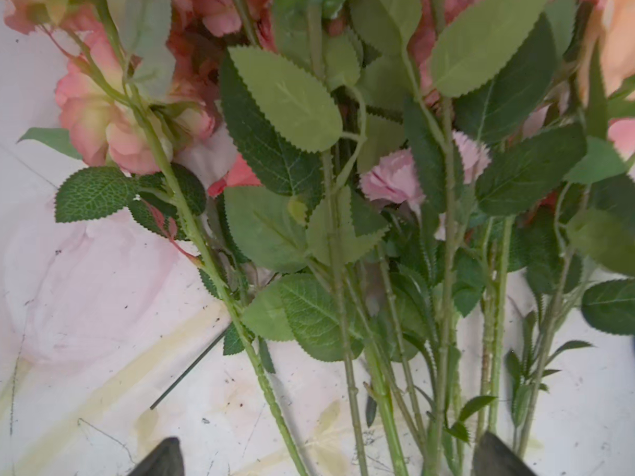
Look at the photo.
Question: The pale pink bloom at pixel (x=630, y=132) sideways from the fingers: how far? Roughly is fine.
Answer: Best guess: 0.23 meters right.

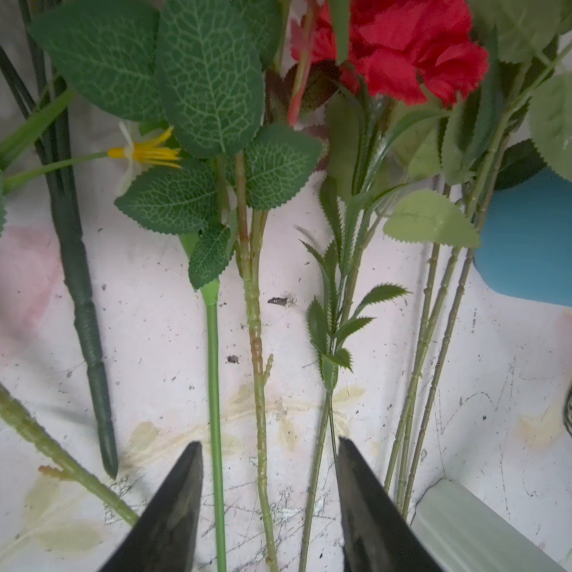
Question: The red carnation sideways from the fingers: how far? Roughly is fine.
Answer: Best guess: 0.05 meters right.

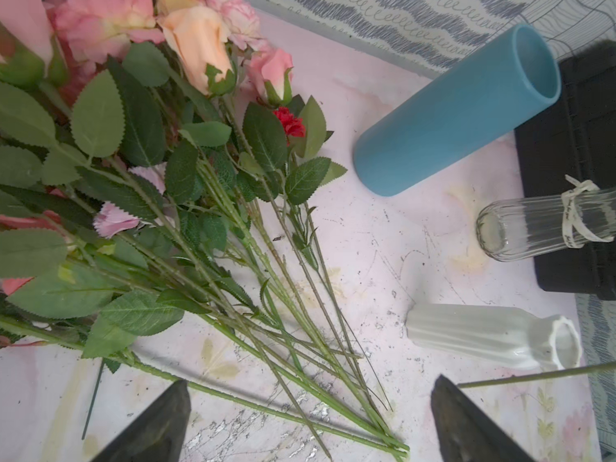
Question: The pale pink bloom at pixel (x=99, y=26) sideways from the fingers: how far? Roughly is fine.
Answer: Best guess: 0.14 meters left.

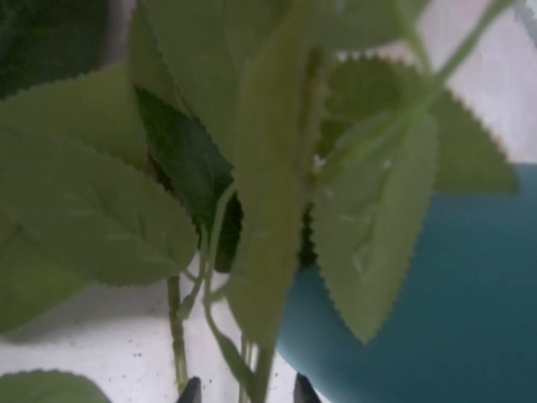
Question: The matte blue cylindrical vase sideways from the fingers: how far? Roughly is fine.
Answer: Best guess: 0.05 meters right.

